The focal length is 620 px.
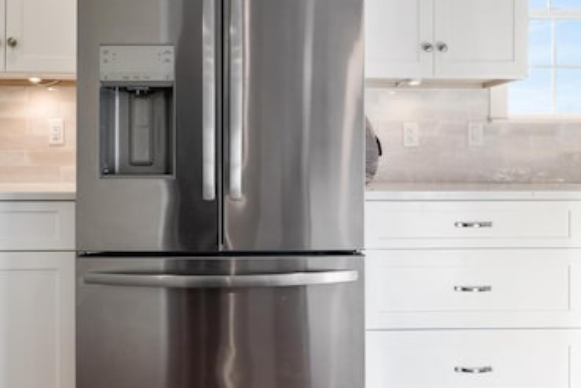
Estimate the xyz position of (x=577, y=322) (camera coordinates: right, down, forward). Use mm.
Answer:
(1045, 473, 2388)

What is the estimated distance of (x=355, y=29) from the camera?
6.36 feet

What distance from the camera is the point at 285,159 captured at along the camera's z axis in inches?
74.7

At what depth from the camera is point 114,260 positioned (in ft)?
5.99

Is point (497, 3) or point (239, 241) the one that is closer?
point (239, 241)

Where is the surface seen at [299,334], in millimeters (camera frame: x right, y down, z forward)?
(27, 437, 1920)

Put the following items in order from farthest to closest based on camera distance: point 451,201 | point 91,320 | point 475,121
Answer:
point 475,121 → point 451,201 → point 91,320

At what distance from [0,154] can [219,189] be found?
131cm

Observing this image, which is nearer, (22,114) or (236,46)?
(236,46)

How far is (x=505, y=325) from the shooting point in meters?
2.35

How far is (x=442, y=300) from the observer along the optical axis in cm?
232

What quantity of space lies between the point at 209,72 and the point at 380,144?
4.04 ft

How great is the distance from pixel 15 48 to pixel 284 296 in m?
1.45

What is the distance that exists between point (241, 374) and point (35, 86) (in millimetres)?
1605

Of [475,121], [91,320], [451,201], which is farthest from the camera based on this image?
[475,121]

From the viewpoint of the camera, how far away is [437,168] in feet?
9.68

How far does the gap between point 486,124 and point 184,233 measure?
173 centimetres

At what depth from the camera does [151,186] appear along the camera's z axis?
72.3 inches

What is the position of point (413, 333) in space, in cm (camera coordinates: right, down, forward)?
(45, 51, 231)

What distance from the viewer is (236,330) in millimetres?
1880

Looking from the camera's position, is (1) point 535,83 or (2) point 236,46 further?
(1) point 535,83

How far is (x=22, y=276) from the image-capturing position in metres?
2.03

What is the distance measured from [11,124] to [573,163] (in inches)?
101
